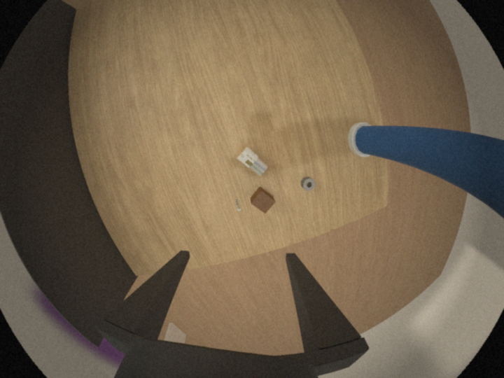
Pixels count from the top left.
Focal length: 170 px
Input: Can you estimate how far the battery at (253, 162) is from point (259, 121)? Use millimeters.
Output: 94 mm
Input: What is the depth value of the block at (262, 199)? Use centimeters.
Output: 37.0 cm
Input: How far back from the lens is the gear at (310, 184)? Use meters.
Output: 0.397 m
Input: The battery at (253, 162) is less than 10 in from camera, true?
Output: No
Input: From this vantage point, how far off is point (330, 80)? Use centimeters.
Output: 33.4 cm
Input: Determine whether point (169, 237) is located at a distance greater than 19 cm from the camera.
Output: Yes
